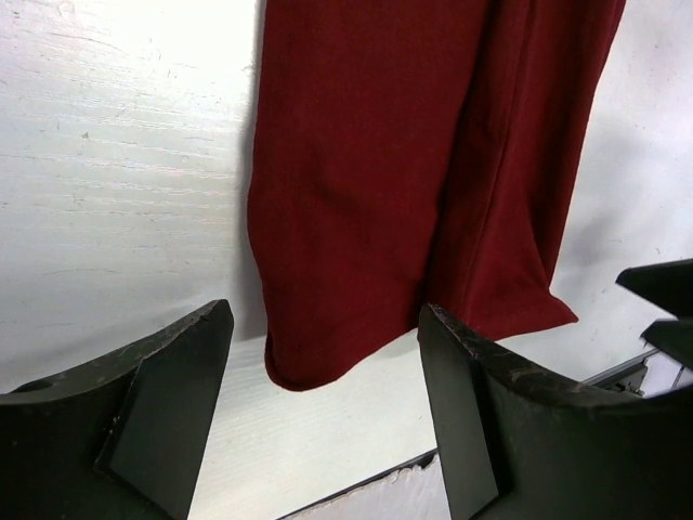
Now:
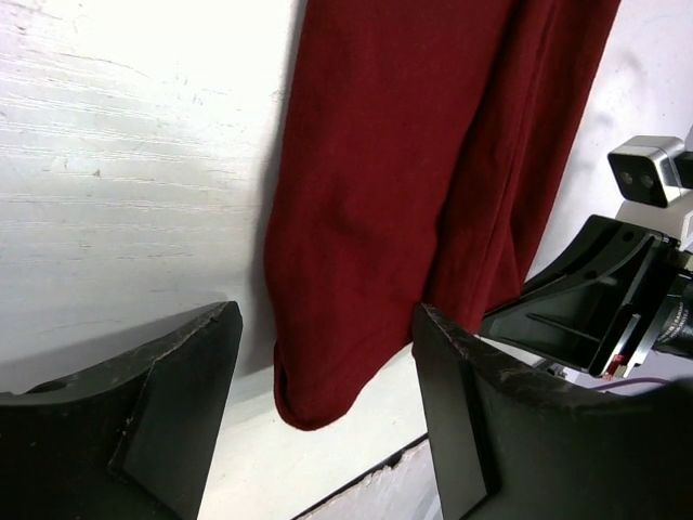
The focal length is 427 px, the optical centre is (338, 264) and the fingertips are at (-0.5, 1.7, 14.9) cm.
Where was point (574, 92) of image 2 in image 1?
[583, 62]
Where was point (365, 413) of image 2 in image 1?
[384, 401]
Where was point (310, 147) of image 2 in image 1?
[279, 114]
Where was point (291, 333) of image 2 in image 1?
[278, 294]
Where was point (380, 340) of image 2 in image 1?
[381, 318]
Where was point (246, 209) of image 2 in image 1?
[228, 175]
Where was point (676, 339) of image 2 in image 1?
out of view
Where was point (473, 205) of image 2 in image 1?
[471, 179]
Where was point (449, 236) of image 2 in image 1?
[450, 212]
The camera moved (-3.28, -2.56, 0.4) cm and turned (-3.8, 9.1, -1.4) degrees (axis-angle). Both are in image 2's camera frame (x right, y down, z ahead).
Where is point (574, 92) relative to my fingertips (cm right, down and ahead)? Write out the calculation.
Same point in image 1: (583, 62)
Lens distortion: small
With the camera's turn undone = (583, 62) rotated by (3.8, -9.1, 1.4) degrees = (511, 48)
Shift in x = 511 - 574 = -63 px
Pixels from centre = 511 - 338 = 173 px
Depth = (focal length * move right - pixels from centre * move ahead) / shift = (427 * (-3.28) - 173 * 0.4) / (-63) = (-1400.56 - 69.2) / (-63) = -1469.76 / (-63) = 23.3 cm
Right of the camera ≈ 13.1 cm
Down from the camera ≈ -9.5 cm
Offset = (right, down, depth) - fingertips = (13.1, -9.5, 23.3) - (-0.5, 1.7, 14.9) = (13.6, -11.2, 8.4) cm
Would closing now pinch that exact spot? no
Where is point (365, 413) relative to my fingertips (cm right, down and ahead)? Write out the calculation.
Same point in image 1: (384, 401)
Lens distortion: small
With the camera's turn undone = (384, 401) rotated by (3.8, -9.1, 1.4) degrees = (313, 370)
Shift in x = 313 - 365 = -52 px
Pixels from centre = 313 - 338 = -25 px
Depth = (focal length * move right - pixels from centre * move ahead) / shift = (427 * (-3.28) - (-25) * 0.4) / (-52) = (-1400.56 - (-10)) / (-52) = -1390.56 / (-52) = 26.7 cm
Right of the camera = (x - centre x) * depth / focal length = (365 - 338) * 26.7 / 427 = 1.7 cm
Down from the camera = (y - centre y) * depth / focal length = (413 - 264) * 26.7 / 427 = 9.3 cm
Offset = (right, down, depth) - fingertips = (1.7, 9.3, 26.7) - (-0.5, 1.7, 14.9) = (2.2, 7.6, 11.8) cm
Would closing now pinch that exact spot? no
